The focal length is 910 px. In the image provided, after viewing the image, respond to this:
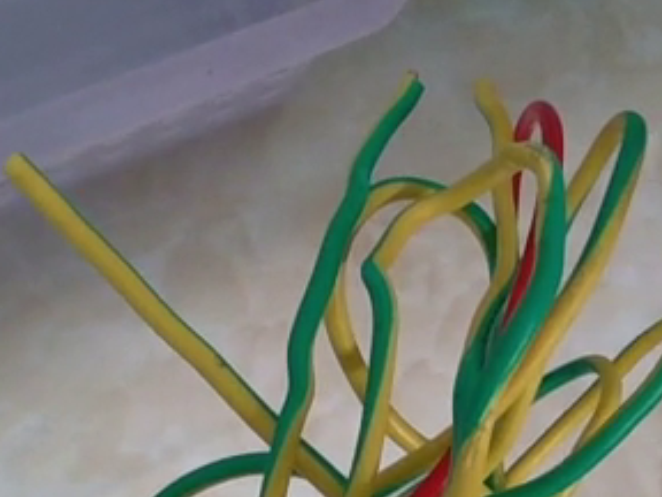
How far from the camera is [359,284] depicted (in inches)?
10.58

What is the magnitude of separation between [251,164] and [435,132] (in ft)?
0.198

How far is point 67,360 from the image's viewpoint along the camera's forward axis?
244 mm

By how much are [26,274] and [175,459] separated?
0.207 ft

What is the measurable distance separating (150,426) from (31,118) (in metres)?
0.102

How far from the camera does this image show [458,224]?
0.282m

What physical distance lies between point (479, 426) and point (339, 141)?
19.6 cm

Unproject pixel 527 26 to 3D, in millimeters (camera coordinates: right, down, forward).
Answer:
(67, -75, 307)

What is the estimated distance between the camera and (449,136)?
0.949 feet

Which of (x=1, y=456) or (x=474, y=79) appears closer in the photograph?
(x=1, y=456)

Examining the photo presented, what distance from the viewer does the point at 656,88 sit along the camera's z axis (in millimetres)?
315

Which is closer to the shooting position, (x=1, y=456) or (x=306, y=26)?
(x=306, y=26)

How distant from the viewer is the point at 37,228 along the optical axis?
0.251 metres

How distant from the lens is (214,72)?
185mm

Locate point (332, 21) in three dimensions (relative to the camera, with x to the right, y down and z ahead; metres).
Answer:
(0.001, -0.047, 0.194)

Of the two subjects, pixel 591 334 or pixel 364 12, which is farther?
pixel 591 334

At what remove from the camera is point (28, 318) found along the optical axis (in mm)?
245

